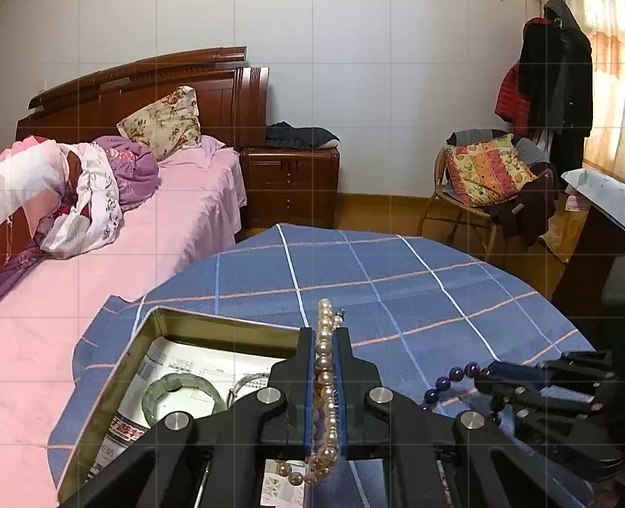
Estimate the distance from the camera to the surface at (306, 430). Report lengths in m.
around 0.07 m

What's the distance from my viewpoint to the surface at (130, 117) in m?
around 1.33 m

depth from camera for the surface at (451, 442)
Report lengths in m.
around 0.06 m

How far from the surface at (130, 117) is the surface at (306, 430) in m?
around 1.83 m

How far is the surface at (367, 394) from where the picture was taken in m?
around 0.08 m

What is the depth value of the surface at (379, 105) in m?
around 1.80 m

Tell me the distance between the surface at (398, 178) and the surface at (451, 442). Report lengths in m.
around 2.21 m

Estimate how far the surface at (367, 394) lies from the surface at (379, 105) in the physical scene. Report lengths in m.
around 2.06 m

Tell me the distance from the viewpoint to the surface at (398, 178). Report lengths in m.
around 2.10 m

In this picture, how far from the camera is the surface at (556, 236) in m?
around 1.64 m

